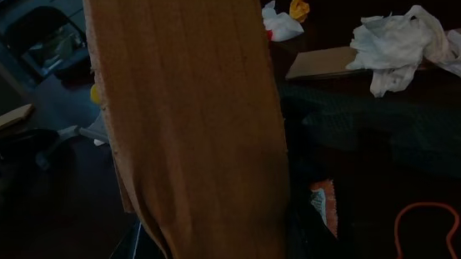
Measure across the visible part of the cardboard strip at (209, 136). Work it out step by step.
True size ≈ 3.8 cm
Endpoints: (113, 155), (283, 123)
Size in the image = √((283 - 113)² + (155 - 123)²) = 173 px
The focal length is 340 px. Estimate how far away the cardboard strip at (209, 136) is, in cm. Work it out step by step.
Depth = focal length × true size / size in the image = 340 × 3.8 / 173 = 7.5 cm
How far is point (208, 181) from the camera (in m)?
0.072
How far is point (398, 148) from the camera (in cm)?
17.8
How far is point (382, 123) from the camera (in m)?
0.194
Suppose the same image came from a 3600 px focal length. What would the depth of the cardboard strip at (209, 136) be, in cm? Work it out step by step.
Depth = focal length × true size / size in the image = 3600 × 3.8 / 173 = 79.1 cm
